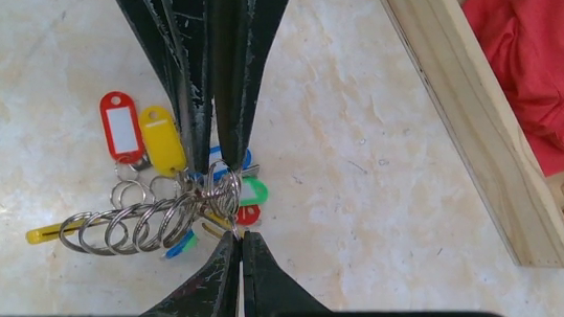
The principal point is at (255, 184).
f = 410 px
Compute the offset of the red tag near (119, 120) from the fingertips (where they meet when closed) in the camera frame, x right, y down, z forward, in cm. (-8.5, -6.2, 11.8)
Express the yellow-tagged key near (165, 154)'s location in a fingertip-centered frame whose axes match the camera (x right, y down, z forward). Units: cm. (-5.4, -4.0, 11.8)
